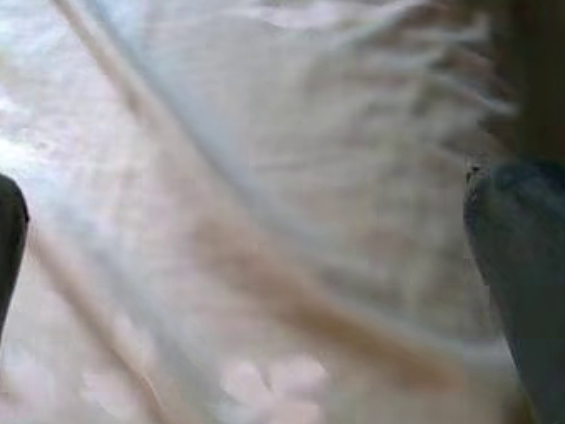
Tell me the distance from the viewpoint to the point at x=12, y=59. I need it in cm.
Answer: The depth is 41 centimeters.
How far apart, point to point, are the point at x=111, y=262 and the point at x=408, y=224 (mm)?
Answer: ~124 millimeters
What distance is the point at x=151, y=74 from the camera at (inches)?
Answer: Roughly 14 inches from the viewpoint.
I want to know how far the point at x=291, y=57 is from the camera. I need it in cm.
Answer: Estimated at 34 centimeters.
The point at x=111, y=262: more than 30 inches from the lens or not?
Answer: no
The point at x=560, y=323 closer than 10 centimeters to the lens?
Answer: yes
